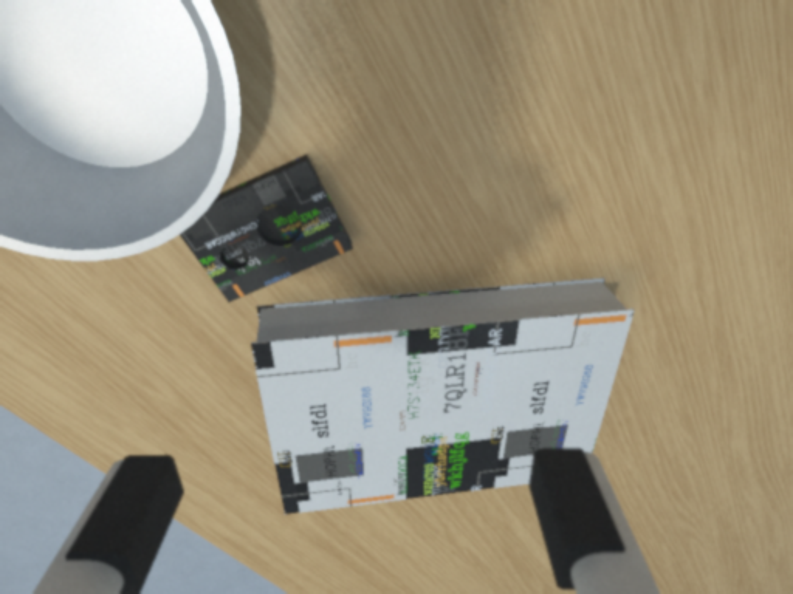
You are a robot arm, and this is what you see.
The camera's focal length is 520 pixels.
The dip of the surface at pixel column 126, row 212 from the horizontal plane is 75 deg.
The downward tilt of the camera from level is 57 deg.
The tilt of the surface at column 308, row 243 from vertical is 90 deg.
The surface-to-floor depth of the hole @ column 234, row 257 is 0.7 cm.
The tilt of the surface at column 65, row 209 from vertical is 16 deg.
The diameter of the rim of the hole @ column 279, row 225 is 2.0 cm.
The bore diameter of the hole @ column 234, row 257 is 1.3 cm.
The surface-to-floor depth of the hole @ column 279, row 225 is 0.5 cm.
